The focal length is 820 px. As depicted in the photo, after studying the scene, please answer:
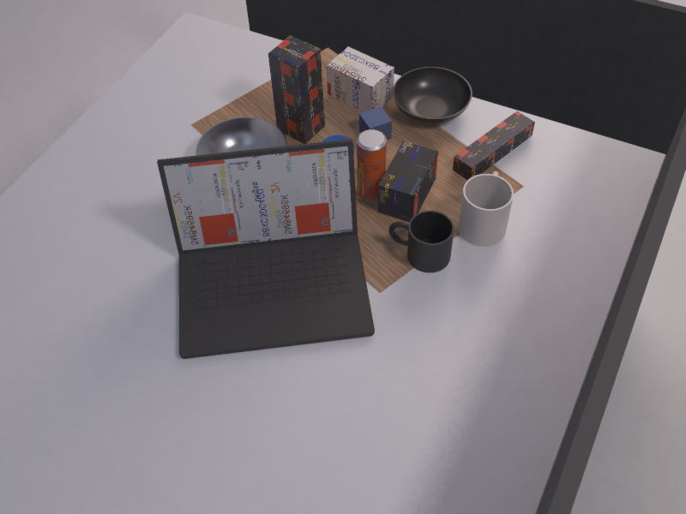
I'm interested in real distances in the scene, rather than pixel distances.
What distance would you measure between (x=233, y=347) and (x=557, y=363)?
0.523 m

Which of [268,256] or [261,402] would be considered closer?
[261,402]

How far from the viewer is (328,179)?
1.384m

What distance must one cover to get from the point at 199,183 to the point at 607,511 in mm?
1261

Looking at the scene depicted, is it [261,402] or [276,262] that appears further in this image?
[276,262]

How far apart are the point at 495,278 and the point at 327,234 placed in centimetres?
30.4

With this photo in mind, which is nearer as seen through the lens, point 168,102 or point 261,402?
point 261,402

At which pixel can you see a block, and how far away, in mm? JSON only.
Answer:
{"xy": [376, 122], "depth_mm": 1595}

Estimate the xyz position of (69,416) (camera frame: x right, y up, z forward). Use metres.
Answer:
(-0.427, -0.249, 1.271)

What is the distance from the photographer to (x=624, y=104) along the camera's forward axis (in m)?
1.862

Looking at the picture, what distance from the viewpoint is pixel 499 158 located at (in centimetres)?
158.4

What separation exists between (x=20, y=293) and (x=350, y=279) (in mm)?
575

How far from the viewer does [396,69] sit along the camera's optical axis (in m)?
2.103

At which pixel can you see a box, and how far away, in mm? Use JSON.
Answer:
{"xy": [407, 182], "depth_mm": 1457}

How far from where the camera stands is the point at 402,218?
1497 millimetres

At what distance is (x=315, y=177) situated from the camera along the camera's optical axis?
54.30 inches

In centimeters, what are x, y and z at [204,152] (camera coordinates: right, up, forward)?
(-26.7, 20.3, 157.6)

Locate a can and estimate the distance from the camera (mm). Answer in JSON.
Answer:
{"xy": [370, 162], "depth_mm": 1453}

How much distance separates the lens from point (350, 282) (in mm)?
1402

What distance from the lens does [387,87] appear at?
166.8 cm

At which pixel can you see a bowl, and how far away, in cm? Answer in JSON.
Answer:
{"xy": [432, 94], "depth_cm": 170.5}
